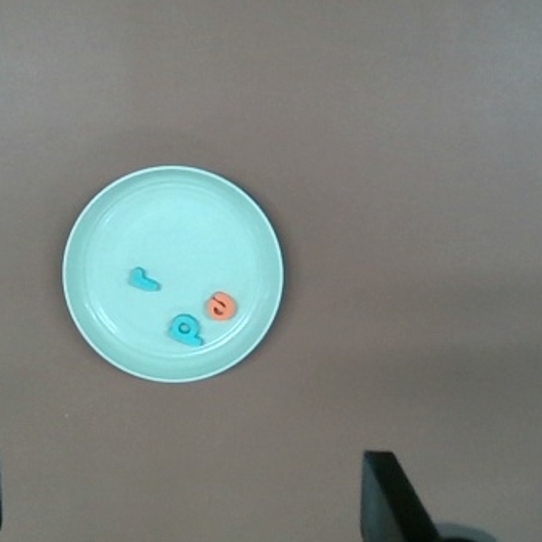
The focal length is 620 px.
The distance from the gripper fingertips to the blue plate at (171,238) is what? 0.415m
